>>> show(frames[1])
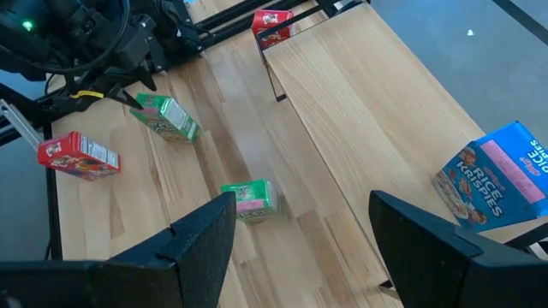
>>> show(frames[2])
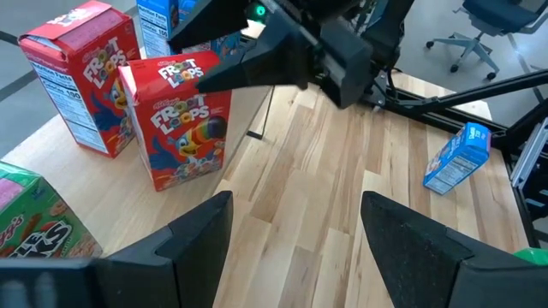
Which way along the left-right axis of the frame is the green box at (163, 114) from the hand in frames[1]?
Left
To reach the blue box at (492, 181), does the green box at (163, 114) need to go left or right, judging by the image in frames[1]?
Right
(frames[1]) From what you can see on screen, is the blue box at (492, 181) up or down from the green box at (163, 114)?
Down
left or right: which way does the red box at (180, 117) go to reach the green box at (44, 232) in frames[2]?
Left
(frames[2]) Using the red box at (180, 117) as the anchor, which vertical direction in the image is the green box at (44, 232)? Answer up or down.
Down
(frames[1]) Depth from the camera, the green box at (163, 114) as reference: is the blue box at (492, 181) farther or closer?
Closer
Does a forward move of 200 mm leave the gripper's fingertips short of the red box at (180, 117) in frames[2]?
No
